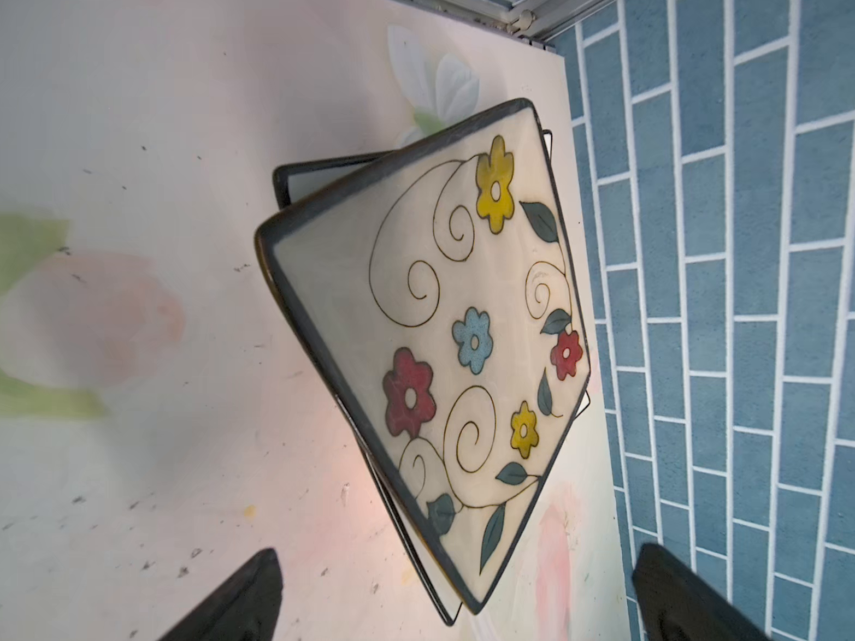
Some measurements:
How much more must the gripper move forward for its fingers to be level with the white black-rimmed plate at (x=311, y=179) in centimetres? Just the number.
8.1

In this picture, the white black-rimmed plate at (x=311, y=179) is left of the gripper or right?
left

tcp to the cream flowered plate at (x=458, y=309) along the approach axis, how far
Report lengths in centimetres. Just the number.
11.3

What is the up/down distance the TCP must travel in the tool frame to align with the cream flowered plate at (x=458, y=309) in centimetres? Just the number. Count down as positive.
-2.1

